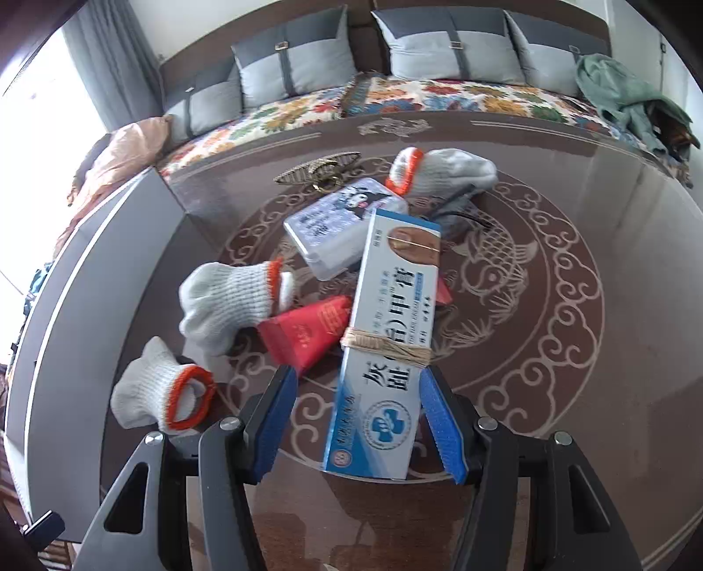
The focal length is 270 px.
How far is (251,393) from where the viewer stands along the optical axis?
0.174 meters

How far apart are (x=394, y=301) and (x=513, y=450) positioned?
0.297 ft

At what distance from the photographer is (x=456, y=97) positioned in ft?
1.954

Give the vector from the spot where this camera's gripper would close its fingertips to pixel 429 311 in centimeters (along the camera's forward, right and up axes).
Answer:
(0.5, 3.6, 3.2)

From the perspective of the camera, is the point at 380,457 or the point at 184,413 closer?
the point at 380,457

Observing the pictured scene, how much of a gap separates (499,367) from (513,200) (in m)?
0.175

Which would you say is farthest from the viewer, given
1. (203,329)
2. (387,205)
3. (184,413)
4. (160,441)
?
(387,205)

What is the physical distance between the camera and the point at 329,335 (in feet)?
0.525

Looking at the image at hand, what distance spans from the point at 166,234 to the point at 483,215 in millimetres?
403

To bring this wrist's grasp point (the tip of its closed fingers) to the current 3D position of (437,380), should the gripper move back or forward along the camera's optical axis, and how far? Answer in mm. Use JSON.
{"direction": "back", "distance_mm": 23}

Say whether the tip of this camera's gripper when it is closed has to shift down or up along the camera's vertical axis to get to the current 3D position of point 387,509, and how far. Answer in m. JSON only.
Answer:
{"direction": "down", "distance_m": 0.080}

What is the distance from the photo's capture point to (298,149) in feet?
1.241

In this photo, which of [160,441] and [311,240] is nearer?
[160,441]

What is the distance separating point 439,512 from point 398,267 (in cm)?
14.0

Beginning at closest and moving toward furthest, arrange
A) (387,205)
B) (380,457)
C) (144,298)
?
(380,457)
(387,205)
(144,298)

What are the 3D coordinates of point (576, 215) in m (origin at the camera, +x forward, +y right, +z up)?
(0.200, 0.227, 0.089)

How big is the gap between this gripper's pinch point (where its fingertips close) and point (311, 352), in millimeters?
47

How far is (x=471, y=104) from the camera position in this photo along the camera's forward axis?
0.560 metres

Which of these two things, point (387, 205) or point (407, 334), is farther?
point (387, 205)

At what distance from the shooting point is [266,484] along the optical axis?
0.448ft

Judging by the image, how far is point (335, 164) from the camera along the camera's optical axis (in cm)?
26.3

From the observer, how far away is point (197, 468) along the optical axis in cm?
6.3

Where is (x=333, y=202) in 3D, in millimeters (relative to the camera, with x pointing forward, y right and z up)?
(215, -19, 83)

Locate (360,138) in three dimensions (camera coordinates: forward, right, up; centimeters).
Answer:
(35.5, 0.6, 24.7)

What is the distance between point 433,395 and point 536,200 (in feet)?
0.793

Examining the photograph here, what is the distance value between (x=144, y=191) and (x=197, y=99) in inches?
46.30

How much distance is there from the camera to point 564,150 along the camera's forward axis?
0.269 m
